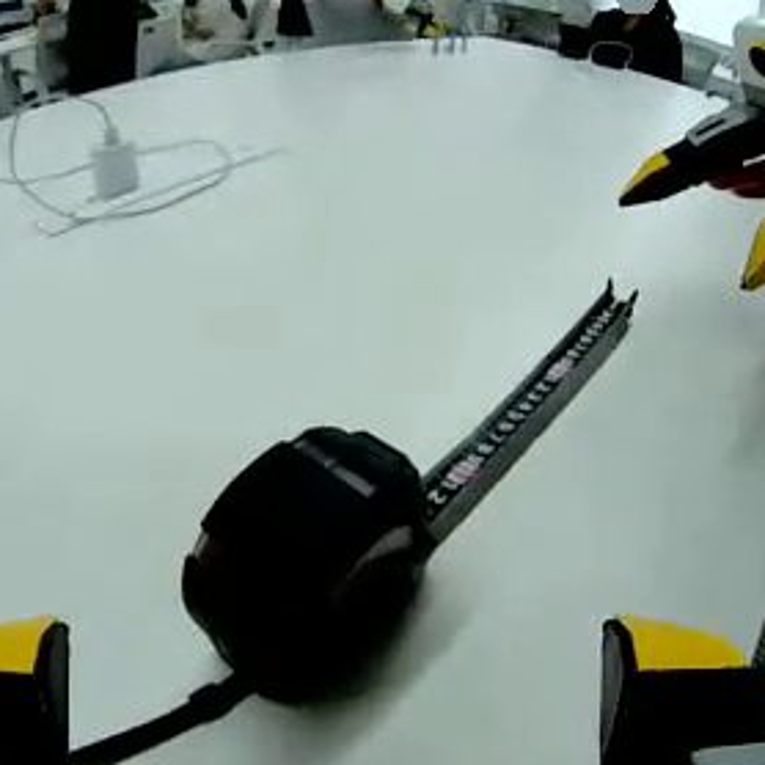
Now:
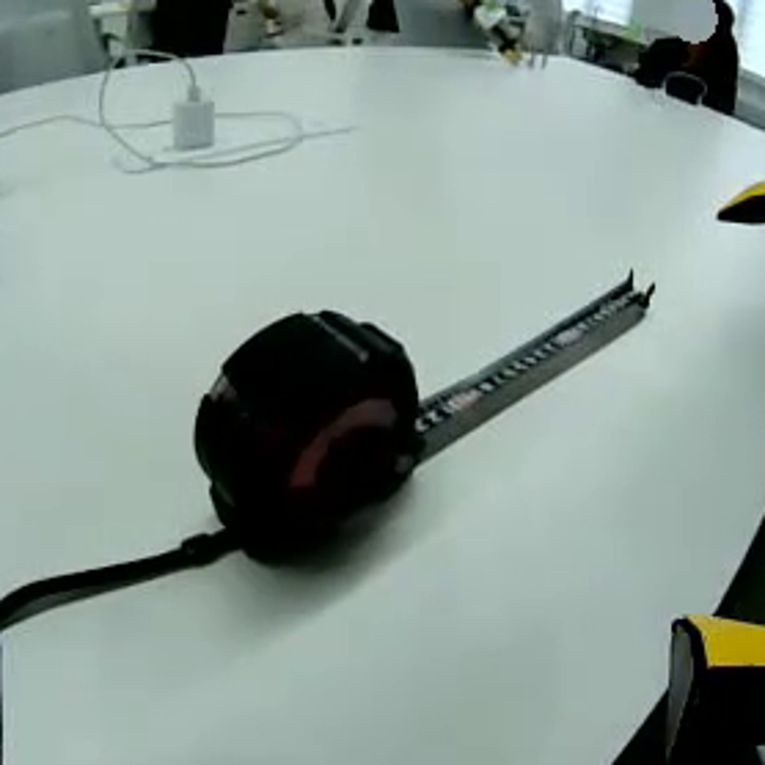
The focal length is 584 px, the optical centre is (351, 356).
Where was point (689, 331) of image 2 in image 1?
[675, 337]
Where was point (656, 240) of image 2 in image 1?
[620, 233]
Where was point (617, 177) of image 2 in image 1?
[565, 165]
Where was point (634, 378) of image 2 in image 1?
[632, 402]
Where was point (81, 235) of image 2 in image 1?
[10, 317]
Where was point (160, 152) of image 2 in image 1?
[83, 205]
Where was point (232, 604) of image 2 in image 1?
[261, 752]
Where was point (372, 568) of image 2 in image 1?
[402, 684]
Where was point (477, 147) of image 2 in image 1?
[416, 152]
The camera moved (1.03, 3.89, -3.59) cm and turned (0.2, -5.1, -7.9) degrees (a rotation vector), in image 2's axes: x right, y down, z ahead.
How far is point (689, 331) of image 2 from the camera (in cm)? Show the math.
In image 1: (675, 337)
Lens distortion: too large to triangulate
Depth by eye ≈ 38.7 cm
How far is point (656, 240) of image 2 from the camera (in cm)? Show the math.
In image 1: (620, 233)
Lens distortion: too large to triangulate
Depth by eye ≈ 52.2 cm
